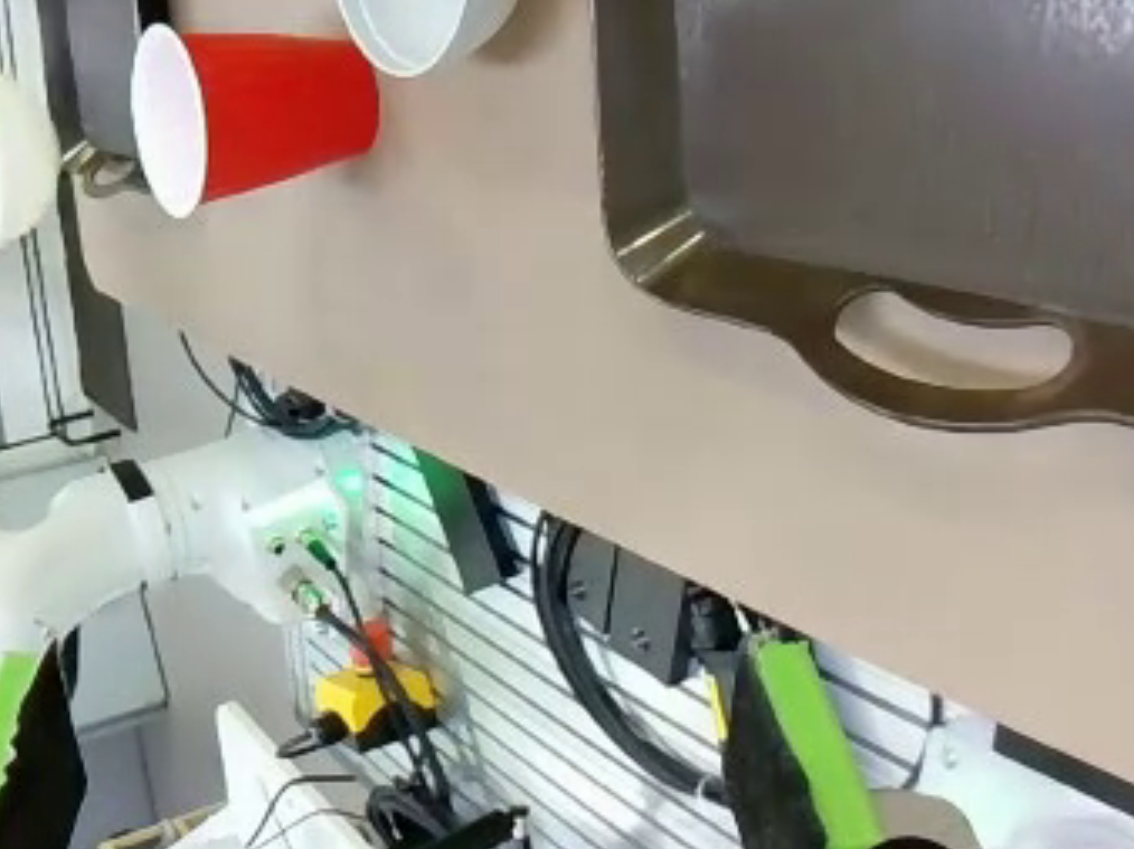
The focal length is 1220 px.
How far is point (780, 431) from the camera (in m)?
0.424
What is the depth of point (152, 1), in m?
0.851
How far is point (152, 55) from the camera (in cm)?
61.2
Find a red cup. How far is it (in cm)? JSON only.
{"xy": [239, 115], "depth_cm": 57.0}
